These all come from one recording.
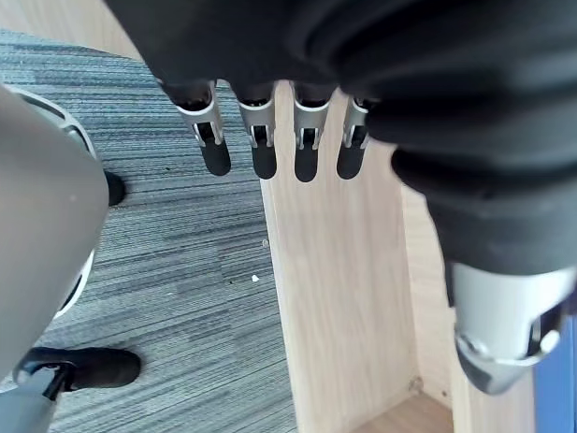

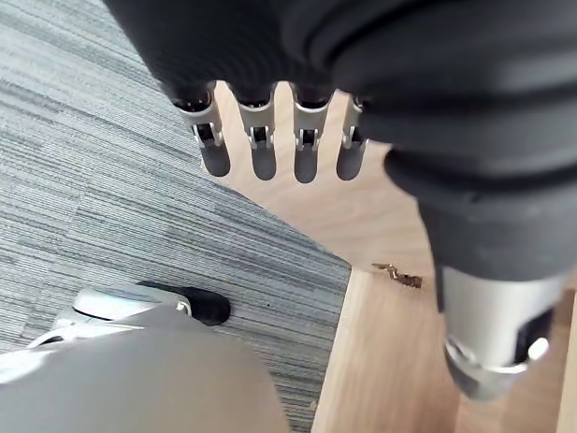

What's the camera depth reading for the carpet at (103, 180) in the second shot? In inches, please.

approx. 22 inches

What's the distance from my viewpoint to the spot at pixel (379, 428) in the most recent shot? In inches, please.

approx. 24 inches

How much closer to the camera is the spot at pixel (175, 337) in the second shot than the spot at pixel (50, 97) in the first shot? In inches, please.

13 inches

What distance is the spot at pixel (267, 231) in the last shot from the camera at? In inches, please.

approx. 26 inches

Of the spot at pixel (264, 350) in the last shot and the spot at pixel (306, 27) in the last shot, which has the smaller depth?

the spot at pixel (306, 27) in the last shot

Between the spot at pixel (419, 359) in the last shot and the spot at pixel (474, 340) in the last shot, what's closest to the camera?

the spot at pixel (474, 340) in the last shot

